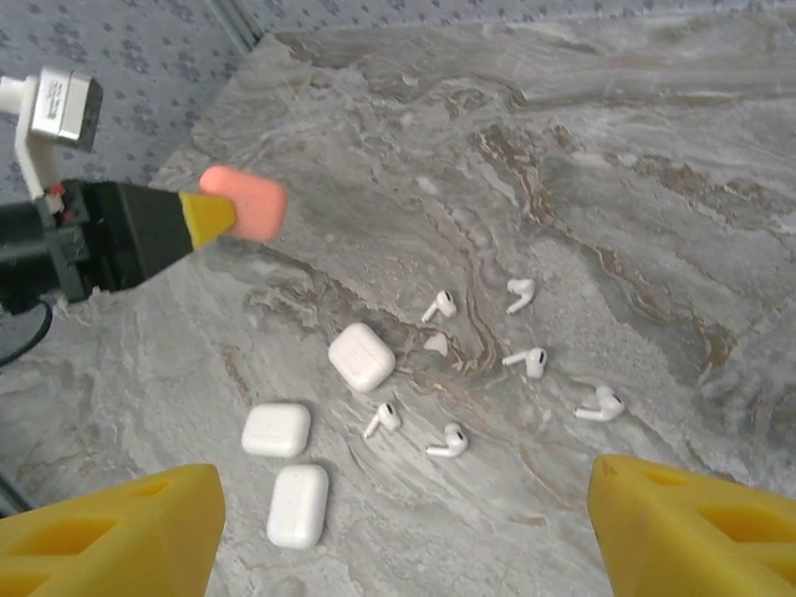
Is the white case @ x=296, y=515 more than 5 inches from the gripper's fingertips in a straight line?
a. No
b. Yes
b
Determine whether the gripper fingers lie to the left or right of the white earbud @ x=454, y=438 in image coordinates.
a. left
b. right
a
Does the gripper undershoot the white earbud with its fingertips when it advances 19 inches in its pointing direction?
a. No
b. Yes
a
